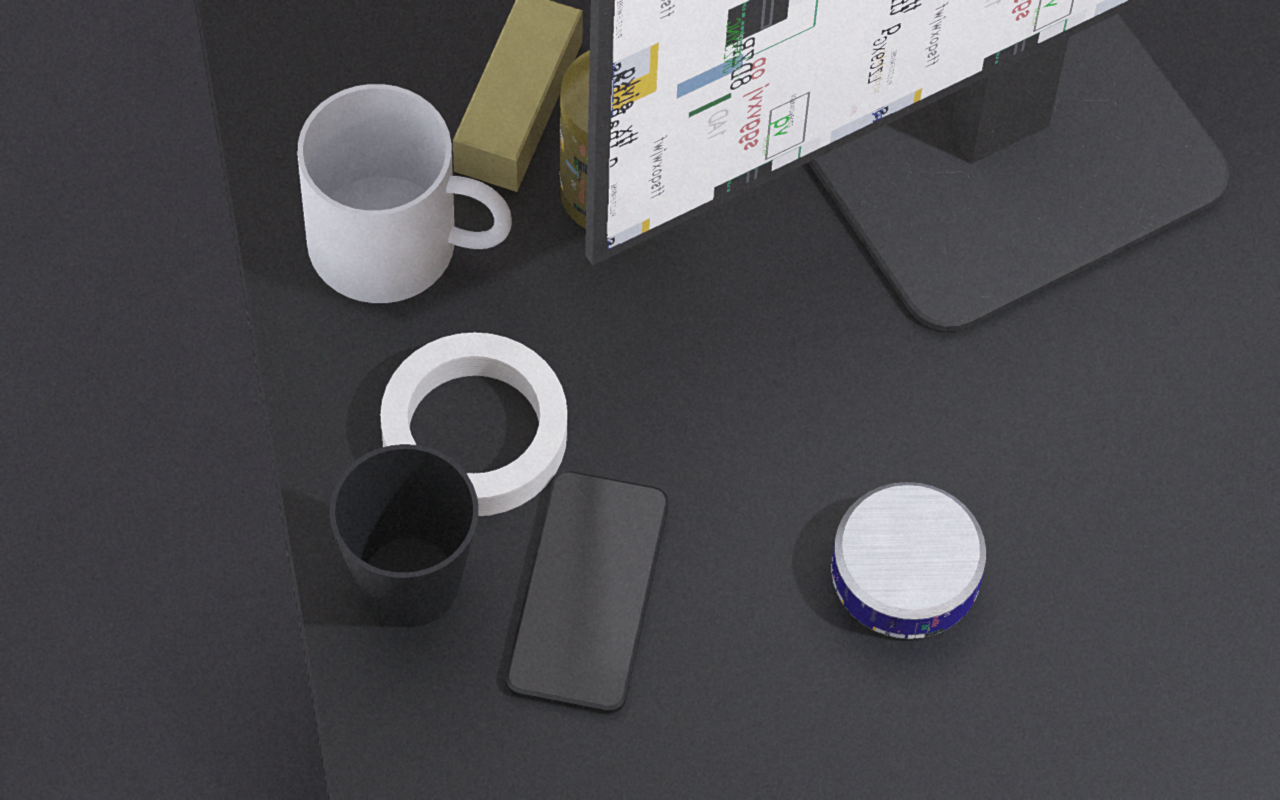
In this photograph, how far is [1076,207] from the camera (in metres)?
2.264

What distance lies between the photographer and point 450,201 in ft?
7.209

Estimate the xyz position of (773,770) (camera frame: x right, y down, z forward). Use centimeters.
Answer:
(7.4, 20.5, 210.2)

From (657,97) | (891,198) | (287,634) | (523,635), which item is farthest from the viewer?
(287,634)

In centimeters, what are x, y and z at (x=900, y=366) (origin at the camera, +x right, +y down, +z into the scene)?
(15.2, -2.0, 222.3)

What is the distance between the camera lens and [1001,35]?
2133 millimetres

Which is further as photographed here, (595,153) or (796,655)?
(796,655)

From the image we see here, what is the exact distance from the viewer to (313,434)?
2193mm

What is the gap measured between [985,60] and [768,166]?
0.466 ft

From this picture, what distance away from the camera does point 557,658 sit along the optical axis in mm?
2122

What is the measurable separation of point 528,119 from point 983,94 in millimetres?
269

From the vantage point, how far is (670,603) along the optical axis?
7.048 feet

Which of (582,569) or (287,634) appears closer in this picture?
(582,569)

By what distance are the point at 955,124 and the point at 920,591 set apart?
1.030 feet

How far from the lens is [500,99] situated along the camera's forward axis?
88.86 inches

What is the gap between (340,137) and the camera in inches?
87.32

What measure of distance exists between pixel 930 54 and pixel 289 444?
0.431m
